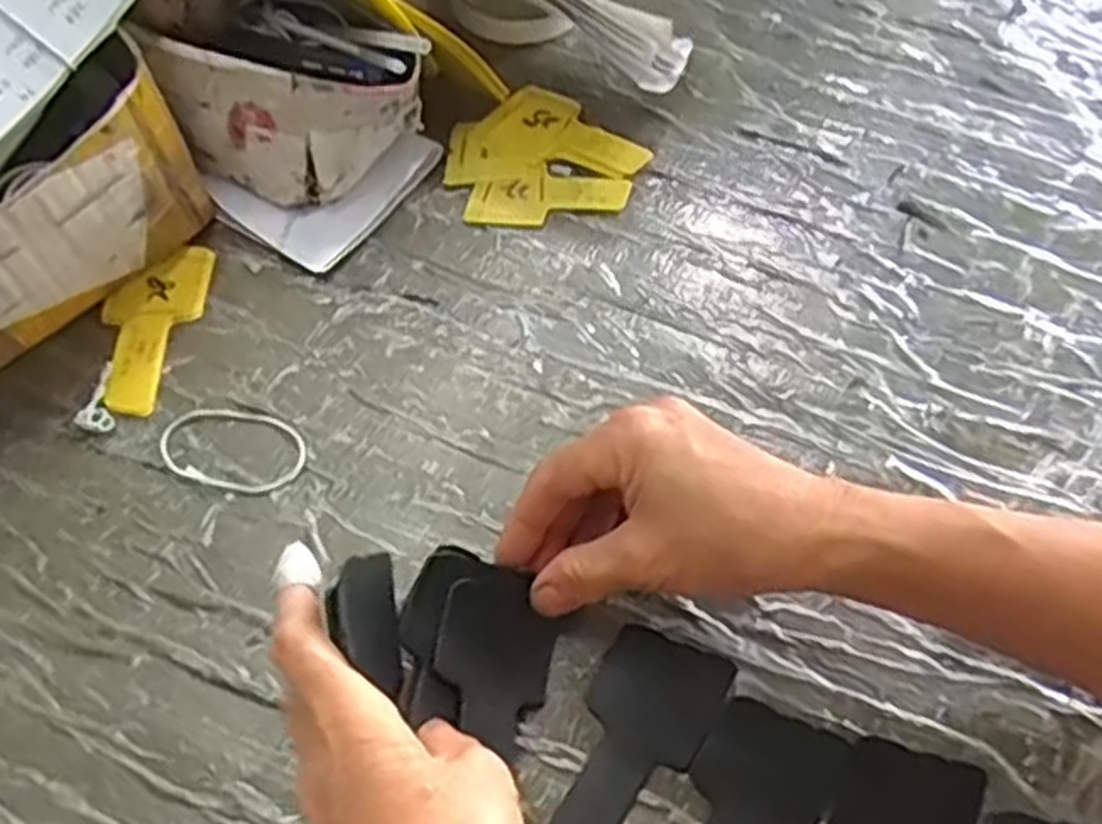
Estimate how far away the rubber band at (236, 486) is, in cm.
43.1
